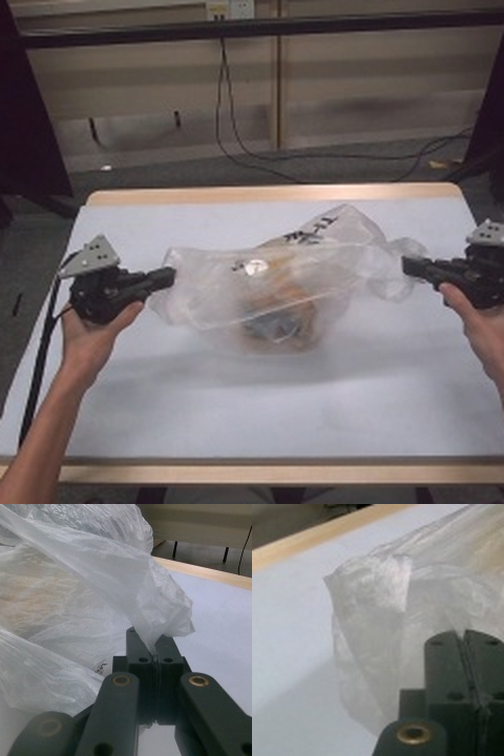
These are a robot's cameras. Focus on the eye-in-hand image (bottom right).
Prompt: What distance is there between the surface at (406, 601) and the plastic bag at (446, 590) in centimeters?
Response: Approximately 1.4cm.

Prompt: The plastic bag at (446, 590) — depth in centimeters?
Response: Approximately 14.1cm.

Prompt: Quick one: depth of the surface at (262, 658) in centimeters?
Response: Approximately 31.7cm.

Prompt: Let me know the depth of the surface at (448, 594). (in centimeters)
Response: Approximately 14.1cm.

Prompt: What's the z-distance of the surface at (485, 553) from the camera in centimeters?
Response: Approximately 15.4cm.

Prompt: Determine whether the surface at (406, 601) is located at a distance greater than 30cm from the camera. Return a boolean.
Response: False

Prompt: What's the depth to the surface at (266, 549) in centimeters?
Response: Approximately 47.3cm.

